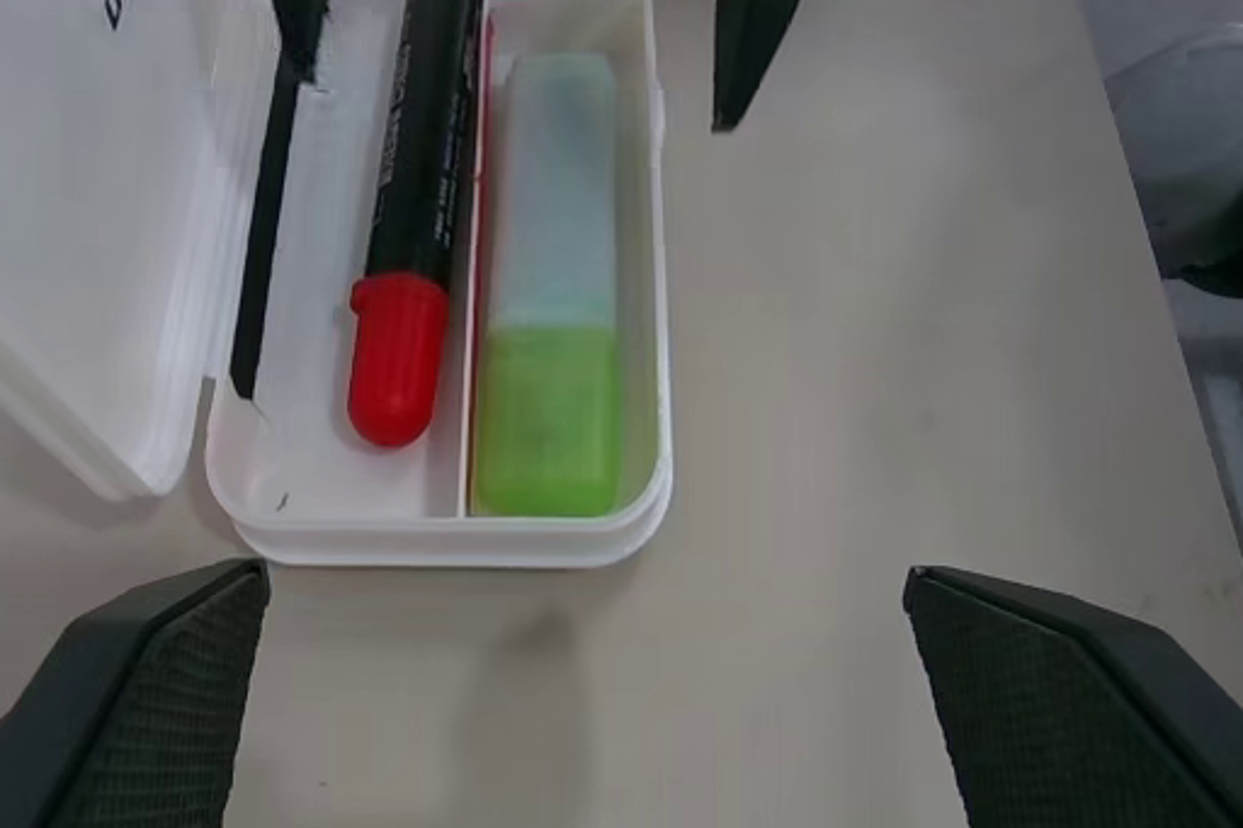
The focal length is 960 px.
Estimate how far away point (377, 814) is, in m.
0.169
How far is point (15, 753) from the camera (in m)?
0.063
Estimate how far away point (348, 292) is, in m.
0.203
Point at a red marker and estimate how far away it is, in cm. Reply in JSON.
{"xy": [411, 188], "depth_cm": 19.4}
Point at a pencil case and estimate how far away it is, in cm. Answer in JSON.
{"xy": [457, 530], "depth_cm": 17.0}
